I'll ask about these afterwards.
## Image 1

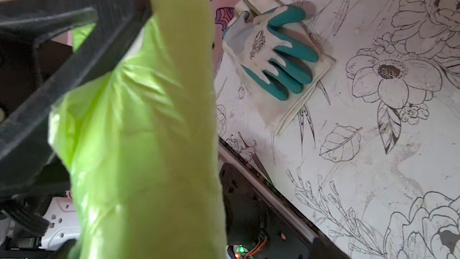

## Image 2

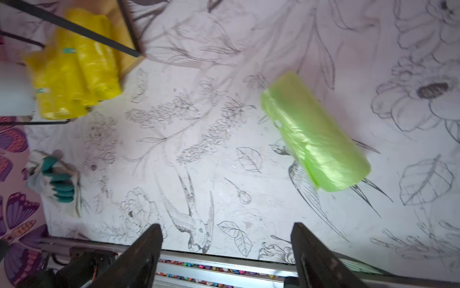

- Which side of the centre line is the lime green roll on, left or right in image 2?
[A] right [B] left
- A
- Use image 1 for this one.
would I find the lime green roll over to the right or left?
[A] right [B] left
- B
